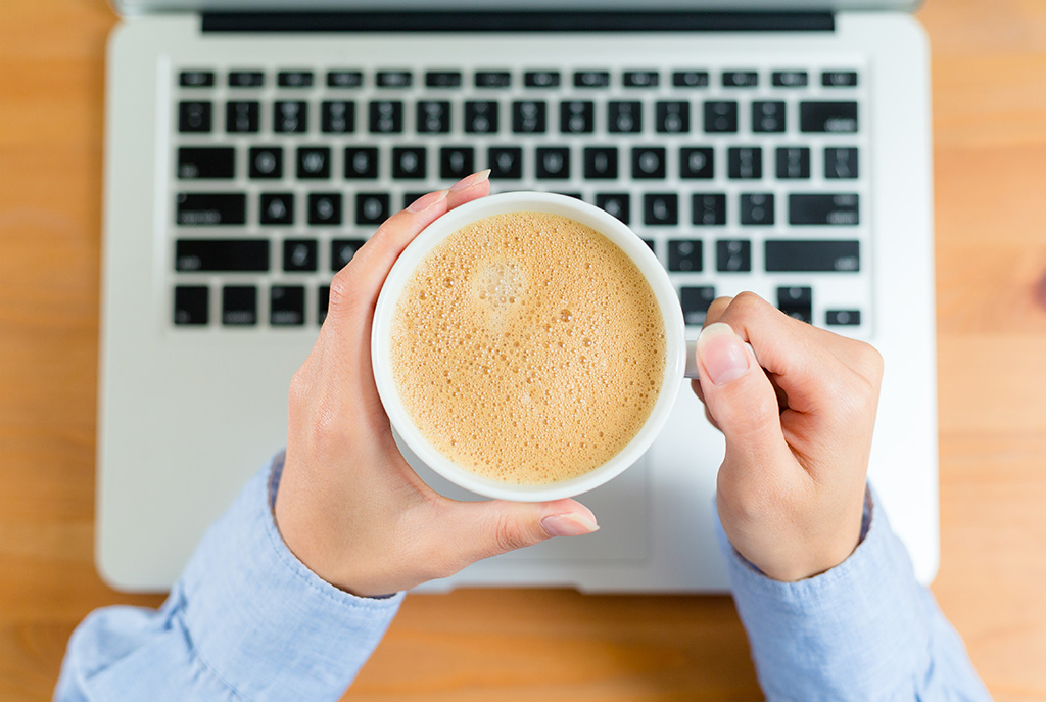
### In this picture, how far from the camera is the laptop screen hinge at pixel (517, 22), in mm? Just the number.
360

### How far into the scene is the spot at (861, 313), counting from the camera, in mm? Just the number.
350

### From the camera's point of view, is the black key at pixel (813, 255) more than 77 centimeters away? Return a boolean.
False

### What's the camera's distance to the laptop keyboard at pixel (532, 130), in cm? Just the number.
35.4

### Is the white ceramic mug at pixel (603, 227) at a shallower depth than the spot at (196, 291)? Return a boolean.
True

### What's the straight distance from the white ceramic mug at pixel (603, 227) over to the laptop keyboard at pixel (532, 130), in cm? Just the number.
10.2

